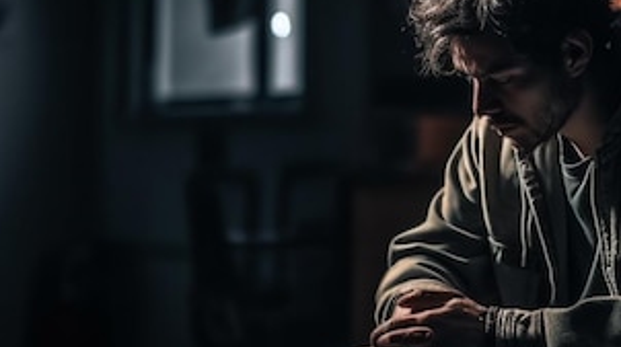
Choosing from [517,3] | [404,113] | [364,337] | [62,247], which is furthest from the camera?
[62,247]

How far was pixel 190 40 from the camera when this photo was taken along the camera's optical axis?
756 cm

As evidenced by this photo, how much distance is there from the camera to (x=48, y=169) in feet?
24.8

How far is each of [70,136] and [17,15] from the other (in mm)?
612

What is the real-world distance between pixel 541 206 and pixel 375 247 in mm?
2151

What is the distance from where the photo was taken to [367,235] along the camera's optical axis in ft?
14.7

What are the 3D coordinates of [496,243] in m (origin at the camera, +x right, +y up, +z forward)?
(0.27, -0.10, 2.40)

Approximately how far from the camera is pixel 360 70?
6.58 metres

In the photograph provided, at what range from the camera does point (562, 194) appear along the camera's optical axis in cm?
232

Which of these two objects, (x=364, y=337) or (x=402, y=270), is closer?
(x=402, y=270)

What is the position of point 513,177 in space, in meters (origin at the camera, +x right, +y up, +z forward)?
(0.29, -0.01, 2.38)

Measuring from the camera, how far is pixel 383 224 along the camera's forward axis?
4.45 m

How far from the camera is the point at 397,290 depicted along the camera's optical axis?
7.70 ft

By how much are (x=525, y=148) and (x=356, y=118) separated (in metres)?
4.36

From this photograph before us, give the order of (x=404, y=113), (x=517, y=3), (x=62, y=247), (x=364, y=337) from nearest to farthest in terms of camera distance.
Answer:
1. (x=517, y=3)
2. (x=364, y=337)
3. (x=404, y=113)
4. (x=62, y=247)

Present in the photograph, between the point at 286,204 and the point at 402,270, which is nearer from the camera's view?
the point at 402,270

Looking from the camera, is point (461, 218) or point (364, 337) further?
point (364, 337)

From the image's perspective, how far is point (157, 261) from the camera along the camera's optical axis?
7.45m

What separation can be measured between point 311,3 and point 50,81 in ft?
4.67

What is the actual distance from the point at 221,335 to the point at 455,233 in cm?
425

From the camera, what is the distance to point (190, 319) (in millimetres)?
7135

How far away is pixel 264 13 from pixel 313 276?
1230mm

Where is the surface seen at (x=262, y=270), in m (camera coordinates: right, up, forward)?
(-0.20, -0.41, 6.93)
